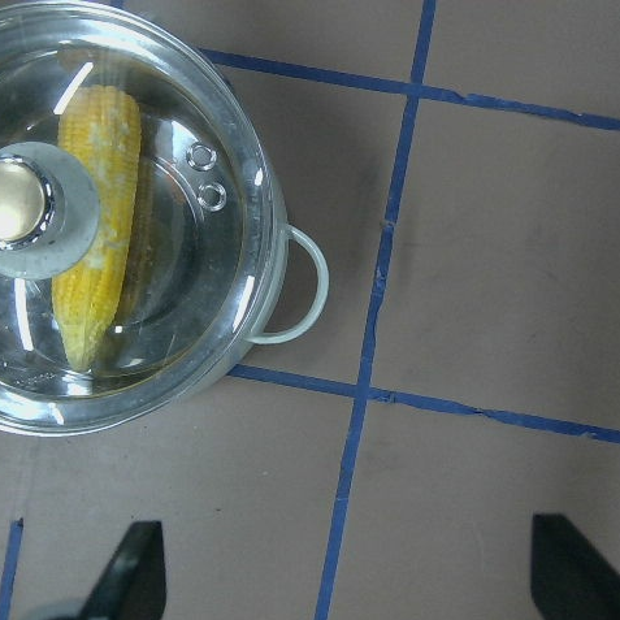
**Test item: indicate whether the corn at 102,117 is located left or right of the gripper.**
left

**How far is the corn at 102,117 beyond where the jaws currently end, along the gripper axis?**
233 mm

**Need the vertical delta between the gripper's pointing axis and the corn at 102,117 in gripper coordinates.**
up by 160 mm

